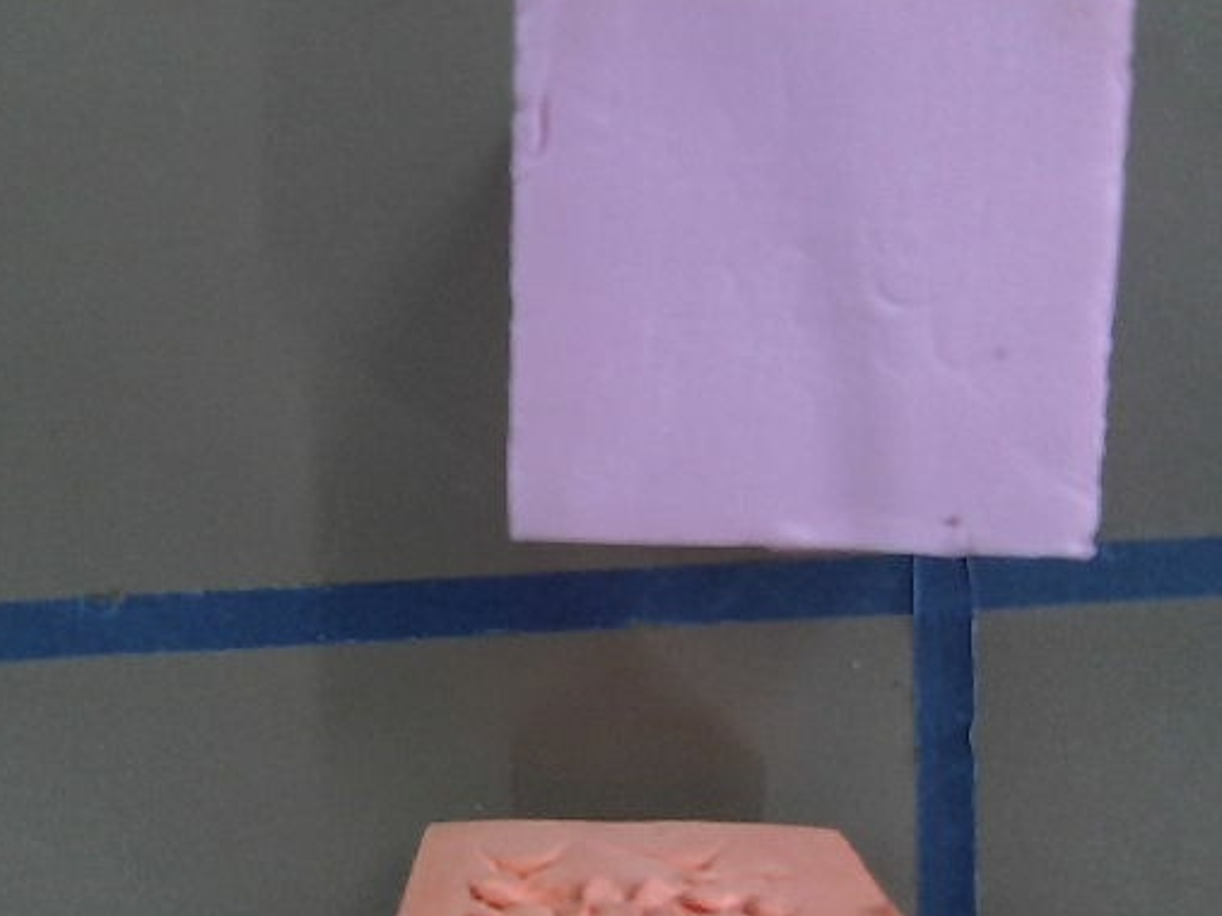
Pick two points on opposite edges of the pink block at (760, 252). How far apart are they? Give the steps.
True span ≈ 6.2 cm
Endpoints: (514, 247), (1114, 261)
Apparent span = √((1114 − 514)² + (261 − 247)²) = 600 px
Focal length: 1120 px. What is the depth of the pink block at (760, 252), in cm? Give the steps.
Distance = focal length × true span / apparent span = 1120 × 6.2 / 600 = 11.6 cm
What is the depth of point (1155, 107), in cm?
17.0
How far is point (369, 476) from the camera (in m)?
0.176
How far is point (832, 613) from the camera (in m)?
0.179
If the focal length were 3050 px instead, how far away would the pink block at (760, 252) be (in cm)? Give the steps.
Distance = focal length × true span / apparent span = 3050 × 6.2 / 600 = 31.5 cm
